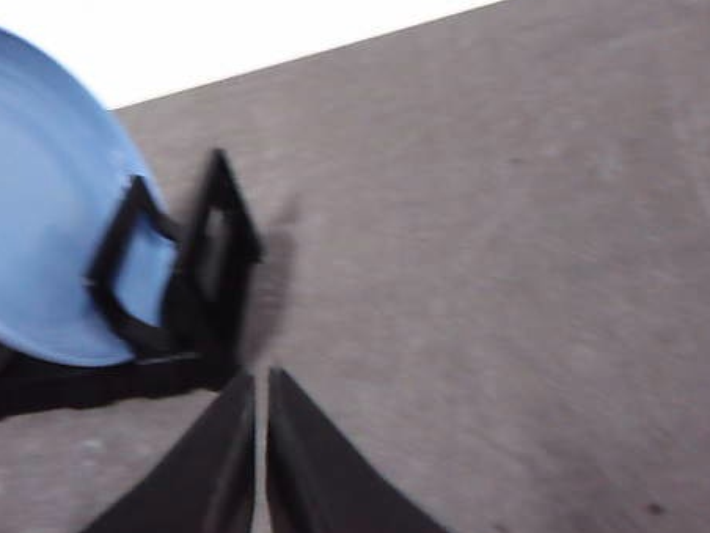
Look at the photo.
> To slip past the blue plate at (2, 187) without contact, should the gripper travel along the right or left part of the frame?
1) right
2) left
1) right
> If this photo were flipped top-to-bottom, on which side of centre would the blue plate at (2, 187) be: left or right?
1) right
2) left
2) left
